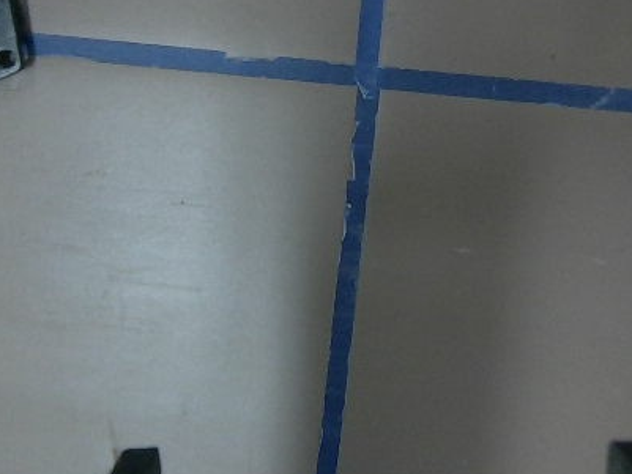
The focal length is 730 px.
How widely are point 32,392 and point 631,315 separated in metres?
0.287

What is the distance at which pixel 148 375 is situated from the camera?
35.5 cm

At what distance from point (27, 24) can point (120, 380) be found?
170mm

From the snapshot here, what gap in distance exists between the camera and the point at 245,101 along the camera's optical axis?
0.323 metres

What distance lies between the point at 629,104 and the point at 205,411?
0.793ft

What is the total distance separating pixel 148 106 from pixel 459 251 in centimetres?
15.5

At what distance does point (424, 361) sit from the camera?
1.143ft

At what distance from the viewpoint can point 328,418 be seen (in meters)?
0.357

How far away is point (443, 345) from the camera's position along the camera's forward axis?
13.63 inches

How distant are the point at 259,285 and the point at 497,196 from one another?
4.59 inches

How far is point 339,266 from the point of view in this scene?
33.9 cm

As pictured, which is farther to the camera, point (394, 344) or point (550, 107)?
point (394, 344)

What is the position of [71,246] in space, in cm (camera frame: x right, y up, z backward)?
(-11.4, -0.4, -34.2)

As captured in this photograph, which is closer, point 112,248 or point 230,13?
point 230,13

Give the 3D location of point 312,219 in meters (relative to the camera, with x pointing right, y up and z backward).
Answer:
(-0.001, 0.008, -0.334)

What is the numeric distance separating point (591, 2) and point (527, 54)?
34mm

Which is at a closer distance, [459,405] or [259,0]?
[259,0]

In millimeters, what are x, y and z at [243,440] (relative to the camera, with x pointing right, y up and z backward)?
(-35, -99, -361)

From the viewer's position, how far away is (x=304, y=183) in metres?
0.330

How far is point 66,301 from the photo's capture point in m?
0.348

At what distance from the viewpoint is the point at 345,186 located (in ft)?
1.083
